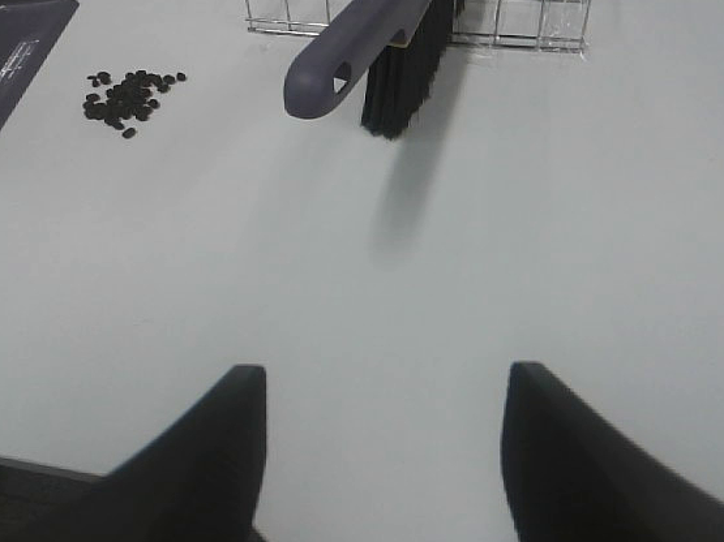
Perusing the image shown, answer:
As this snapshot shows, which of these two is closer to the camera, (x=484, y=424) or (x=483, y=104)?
(x=484, y=424)

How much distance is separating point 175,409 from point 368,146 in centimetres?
23.5

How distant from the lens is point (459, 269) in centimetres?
42.0

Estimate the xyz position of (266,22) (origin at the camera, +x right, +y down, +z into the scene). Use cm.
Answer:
(-8.8, -23.0, 60.0)

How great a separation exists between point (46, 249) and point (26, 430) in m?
0.131

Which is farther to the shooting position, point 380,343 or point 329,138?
point 329,138

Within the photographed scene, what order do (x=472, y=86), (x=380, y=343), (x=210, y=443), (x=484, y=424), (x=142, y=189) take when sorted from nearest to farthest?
(x=210, y=443), (x=484, y=424), (x=380, y=343), (x=142, y=189), (x=472, y=86)

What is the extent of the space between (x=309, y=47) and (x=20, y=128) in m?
0.310

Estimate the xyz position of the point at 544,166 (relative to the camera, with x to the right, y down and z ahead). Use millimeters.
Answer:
(133, -77, 469)

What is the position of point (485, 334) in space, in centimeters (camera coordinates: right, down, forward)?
(7.4, 3.8, 39.2)

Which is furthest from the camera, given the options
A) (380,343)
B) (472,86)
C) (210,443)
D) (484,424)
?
(472,86)

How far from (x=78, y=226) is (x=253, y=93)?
0.176 meters

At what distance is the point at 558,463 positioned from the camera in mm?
92

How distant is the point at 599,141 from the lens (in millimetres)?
481

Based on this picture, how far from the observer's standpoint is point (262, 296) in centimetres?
41.9

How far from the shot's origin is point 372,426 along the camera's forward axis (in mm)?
364

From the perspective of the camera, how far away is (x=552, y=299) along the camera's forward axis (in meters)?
0.403

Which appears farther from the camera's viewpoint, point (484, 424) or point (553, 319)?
point (553, 319)

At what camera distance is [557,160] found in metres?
0.472

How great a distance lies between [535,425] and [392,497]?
0.846ft

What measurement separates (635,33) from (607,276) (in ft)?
0.875

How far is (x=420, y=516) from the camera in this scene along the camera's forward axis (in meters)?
0.335

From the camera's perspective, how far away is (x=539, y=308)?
40.0 cm
